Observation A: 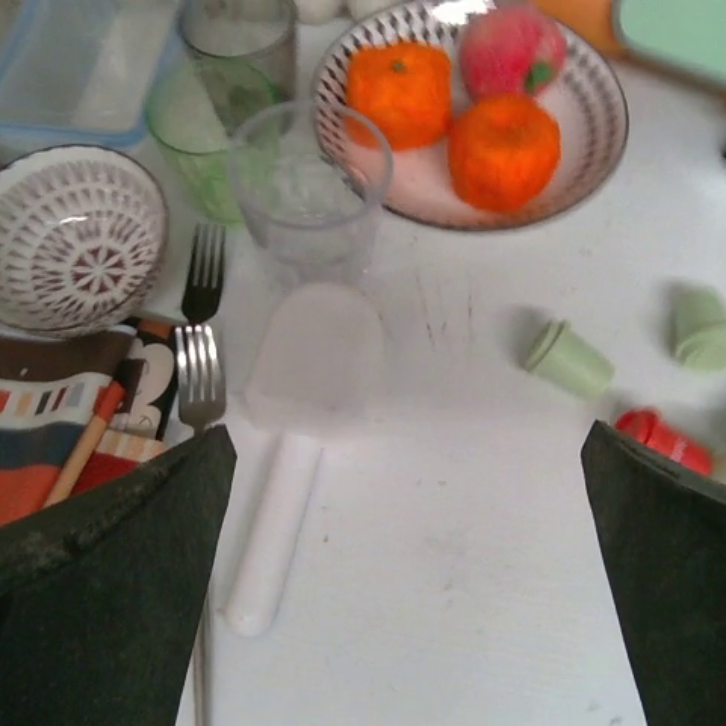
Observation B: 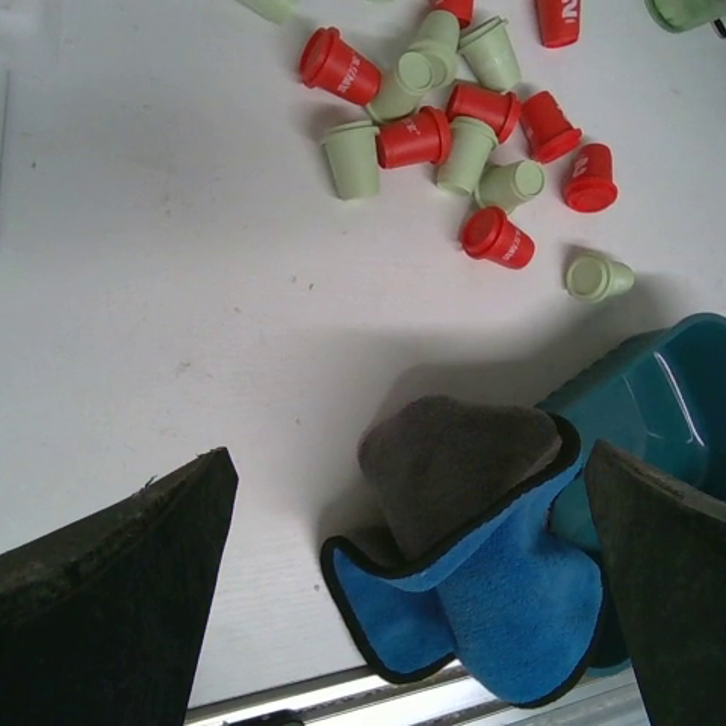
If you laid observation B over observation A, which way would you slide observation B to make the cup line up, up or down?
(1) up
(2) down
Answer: (2) down
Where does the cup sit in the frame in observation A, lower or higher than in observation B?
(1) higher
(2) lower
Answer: (2) lower
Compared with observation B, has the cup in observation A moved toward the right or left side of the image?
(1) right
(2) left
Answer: (1) right
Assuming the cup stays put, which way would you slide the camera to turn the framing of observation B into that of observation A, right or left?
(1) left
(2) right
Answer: (1) left
